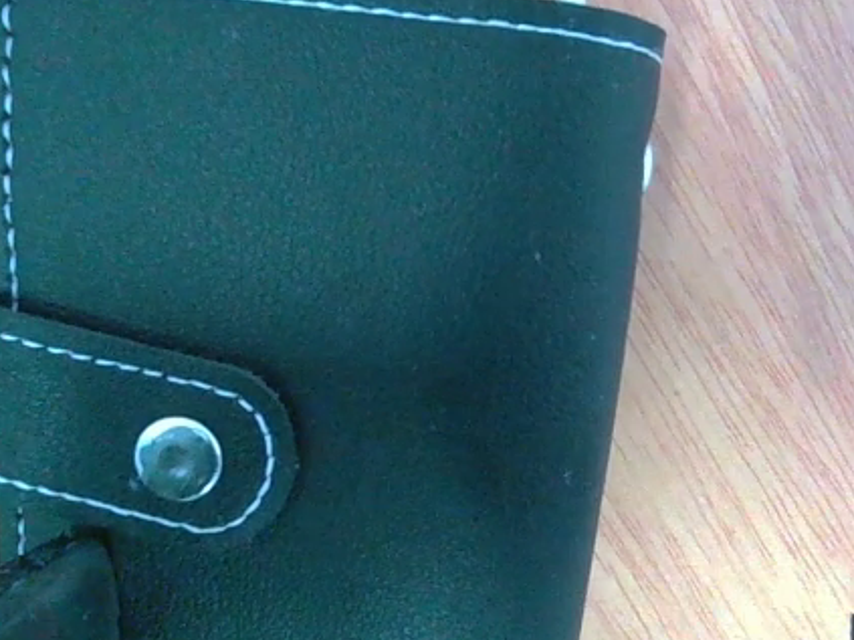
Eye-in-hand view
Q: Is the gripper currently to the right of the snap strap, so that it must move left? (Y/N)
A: Y
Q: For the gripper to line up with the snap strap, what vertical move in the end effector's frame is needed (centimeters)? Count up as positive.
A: 2
